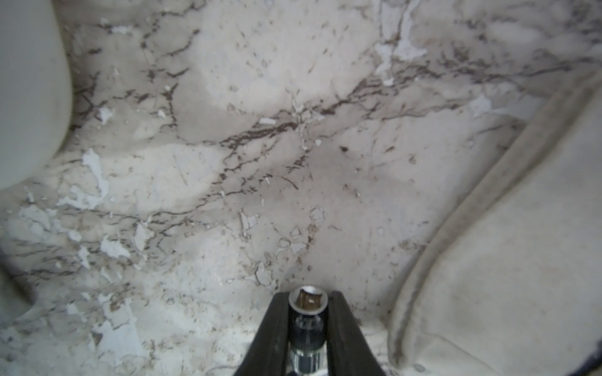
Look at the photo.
the spot at (215, 237) depth (m):
0.093
the spot at (336, 136) distance from lens (m):
0.084
distance camera to the socket near (308, 325) (m):
0.081
the off-white cloth near (505, 260) distance from lens (m):
0.087
the spot at (343, 182) camera distance (m):
0.087
the spot at (90, 143) depth (from camera) (m):
0.085
true distance the off-white cloth near (505, 260) to the socket near (308, 325) (m):
0.084
